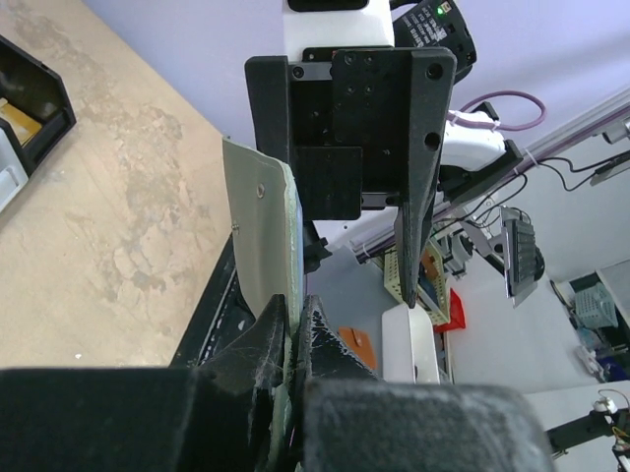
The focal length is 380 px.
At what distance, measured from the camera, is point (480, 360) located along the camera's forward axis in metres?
2.843

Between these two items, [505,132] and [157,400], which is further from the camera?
[505,132]

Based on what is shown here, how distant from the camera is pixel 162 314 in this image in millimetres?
503

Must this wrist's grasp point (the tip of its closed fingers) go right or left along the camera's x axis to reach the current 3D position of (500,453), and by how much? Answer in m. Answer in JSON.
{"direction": "right", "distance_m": 0.022}

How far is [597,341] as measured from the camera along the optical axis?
8.175 feet

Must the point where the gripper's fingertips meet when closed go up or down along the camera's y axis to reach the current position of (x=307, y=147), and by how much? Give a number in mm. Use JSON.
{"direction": "up", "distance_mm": 77}

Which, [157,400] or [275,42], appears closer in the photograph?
[157,400]

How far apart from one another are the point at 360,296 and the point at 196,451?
879mm

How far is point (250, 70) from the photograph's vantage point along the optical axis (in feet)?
0.612

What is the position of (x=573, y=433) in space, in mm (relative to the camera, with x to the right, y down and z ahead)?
(595, 456, 889)

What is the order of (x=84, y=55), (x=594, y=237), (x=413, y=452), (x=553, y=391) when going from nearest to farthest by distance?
(x=413, y=452), (x=84, y=55), (x=553, y=391), (x=594, y=237)

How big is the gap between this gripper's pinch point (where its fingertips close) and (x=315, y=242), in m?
0.436

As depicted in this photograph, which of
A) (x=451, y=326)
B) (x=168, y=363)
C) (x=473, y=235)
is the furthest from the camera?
(x=451, y=326)

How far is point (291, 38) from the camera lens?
203 millimetres

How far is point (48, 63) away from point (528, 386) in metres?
2.866

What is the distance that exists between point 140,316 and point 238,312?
159mm

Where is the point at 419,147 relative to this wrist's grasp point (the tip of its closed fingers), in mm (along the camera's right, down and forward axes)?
(58, -70, 42)

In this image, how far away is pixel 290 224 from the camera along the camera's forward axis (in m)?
0.130

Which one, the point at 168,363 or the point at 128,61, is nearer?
the point at 168,363

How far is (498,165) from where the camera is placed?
19.30 inches

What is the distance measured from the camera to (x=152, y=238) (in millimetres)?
546

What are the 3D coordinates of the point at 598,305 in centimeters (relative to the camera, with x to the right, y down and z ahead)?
(191.9, 45.6, 261.2)

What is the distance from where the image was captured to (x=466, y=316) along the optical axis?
3211mm

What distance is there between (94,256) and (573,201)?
9.172ft

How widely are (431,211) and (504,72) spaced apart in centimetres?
61.8

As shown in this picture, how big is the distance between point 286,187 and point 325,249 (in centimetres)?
45.4

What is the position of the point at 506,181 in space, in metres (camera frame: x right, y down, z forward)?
(0.389, -0.121, 0.795)
